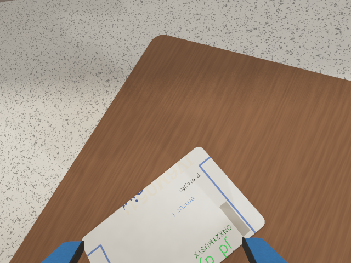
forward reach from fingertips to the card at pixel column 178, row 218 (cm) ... 2.6
